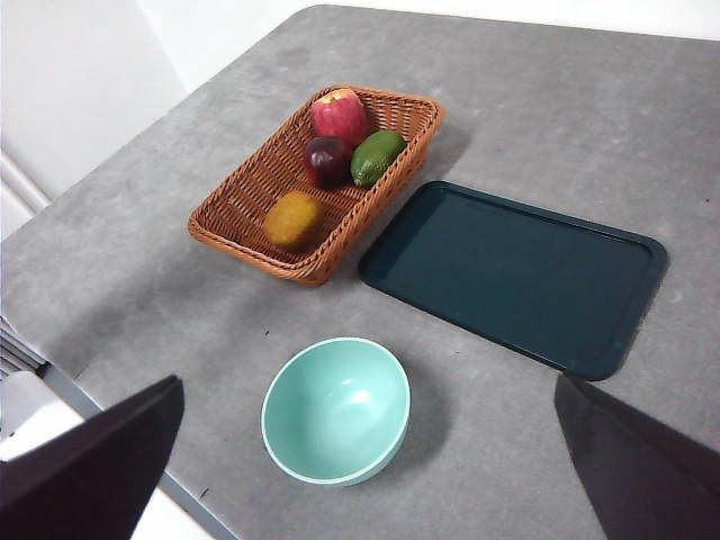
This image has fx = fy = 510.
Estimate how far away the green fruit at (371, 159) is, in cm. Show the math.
Real size ~ 7.5 cm
Opposite edges: (352, 179), (398, 133)
Size in the image = sqrt((398 - 352)**2 + (179 - 133)**2) = 65 px
Distance from the camera = focal length * real size / size in the image = 510 * 7.5 / 65 = 58.8 cm
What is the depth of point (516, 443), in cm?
39.7
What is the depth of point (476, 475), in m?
0.390
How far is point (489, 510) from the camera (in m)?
0.373
